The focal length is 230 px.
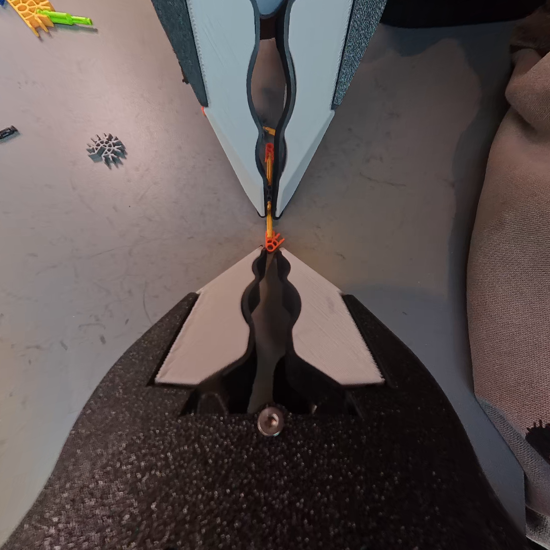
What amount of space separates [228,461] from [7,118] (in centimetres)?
25.6

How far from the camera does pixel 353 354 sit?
0.07 metres

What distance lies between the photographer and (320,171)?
17.0 cm

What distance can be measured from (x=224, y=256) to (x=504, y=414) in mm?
181

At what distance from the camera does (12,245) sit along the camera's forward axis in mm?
145

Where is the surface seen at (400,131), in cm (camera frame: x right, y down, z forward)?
(9.9, -11.2, 18.1)

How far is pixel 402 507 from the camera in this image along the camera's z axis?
41mm

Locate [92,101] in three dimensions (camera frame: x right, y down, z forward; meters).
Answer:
(-0.133, -0.126, 0.168)

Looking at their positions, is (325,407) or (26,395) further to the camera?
(26,395)

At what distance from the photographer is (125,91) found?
17.1 centimetres

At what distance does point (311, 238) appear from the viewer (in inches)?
6.29

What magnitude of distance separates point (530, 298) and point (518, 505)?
12.4 cm

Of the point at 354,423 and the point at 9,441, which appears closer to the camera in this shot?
the point at 354,423

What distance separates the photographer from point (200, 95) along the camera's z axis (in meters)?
0.10

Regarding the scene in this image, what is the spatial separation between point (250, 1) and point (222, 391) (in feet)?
0.46

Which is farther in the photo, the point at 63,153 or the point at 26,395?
the point at 63,153

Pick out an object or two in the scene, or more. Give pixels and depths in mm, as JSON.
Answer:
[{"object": "grey snowflake-shaped connector", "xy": [107, 149], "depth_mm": 158}, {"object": "orange end connector", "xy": [273, 242], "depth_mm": 154}, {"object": "grey scuffed table", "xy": [119, 267], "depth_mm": 147}]

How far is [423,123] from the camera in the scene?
18.3cm
